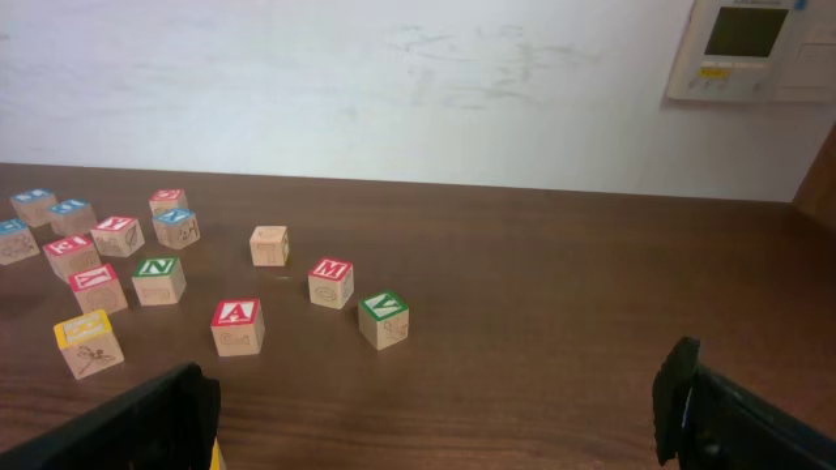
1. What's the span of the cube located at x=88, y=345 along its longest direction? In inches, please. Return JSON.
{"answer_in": 1.7}
